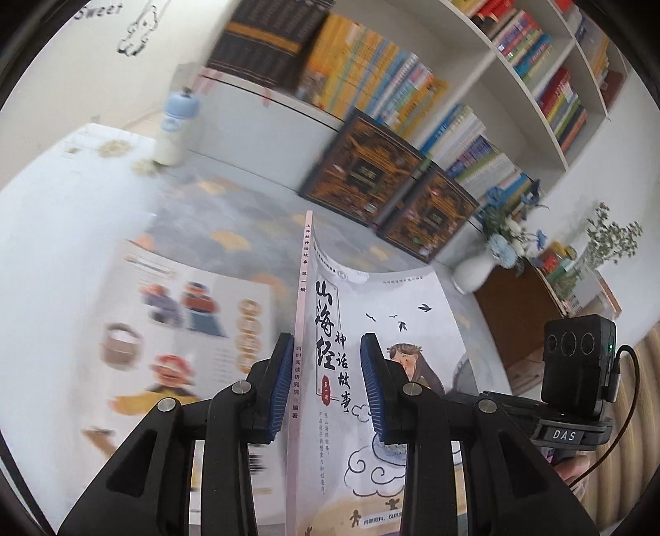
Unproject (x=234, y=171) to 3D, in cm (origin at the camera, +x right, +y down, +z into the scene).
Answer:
(-19.9, -21.9, 48.1)

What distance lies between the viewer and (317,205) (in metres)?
0.570

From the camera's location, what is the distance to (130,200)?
28.7cm

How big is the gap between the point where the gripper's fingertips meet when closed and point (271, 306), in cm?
11.3

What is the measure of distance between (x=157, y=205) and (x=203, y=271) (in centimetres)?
20.3

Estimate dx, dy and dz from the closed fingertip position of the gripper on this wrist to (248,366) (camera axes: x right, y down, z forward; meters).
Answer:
(-0.061, 0.037, 0.052)

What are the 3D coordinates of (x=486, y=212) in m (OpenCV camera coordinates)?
(0.493, -0.192, 0.657)

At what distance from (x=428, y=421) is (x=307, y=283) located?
4.36 inches

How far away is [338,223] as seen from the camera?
56.5cm

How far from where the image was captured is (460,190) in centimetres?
54.8

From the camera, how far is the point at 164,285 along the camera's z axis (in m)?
0.180

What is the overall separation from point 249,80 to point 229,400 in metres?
0.533

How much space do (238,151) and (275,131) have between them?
9.2 centimetres

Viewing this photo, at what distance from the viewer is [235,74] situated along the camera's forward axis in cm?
35.6

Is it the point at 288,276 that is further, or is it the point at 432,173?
the point at 432,173

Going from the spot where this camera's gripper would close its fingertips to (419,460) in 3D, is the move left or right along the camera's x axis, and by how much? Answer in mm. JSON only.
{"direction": "right", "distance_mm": 23}

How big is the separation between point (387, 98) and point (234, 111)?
0.331m

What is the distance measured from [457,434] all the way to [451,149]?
2.192 feet

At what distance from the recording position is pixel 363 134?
446mm

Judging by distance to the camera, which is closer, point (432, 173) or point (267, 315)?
point (267, 315)

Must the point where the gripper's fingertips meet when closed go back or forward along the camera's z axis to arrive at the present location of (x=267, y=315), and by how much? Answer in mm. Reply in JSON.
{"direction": "forward", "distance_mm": 93}

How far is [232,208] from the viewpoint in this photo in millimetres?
400

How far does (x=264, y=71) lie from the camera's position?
366 millimetres

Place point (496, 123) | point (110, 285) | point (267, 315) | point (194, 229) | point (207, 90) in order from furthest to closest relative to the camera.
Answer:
point (496, 123) > point (207, 90) > point (194, 229) > point (267, 315) > point (110, 285)

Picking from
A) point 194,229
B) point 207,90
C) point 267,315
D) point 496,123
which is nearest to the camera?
point 267,315

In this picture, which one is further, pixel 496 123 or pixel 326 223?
pixel 496 123

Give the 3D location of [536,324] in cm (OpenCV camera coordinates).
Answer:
(61.4, 14.6, 54.6)
